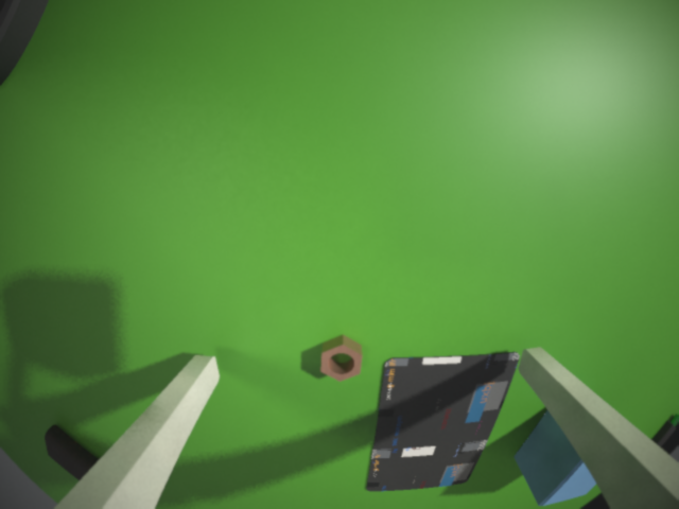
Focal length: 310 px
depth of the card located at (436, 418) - 4.3 inches.
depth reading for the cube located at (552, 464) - 3.6 inches.
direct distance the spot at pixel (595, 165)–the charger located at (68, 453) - 12.4 inches.
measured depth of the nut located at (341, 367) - 4.0 inches.
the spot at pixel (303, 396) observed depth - 4.3 inches.
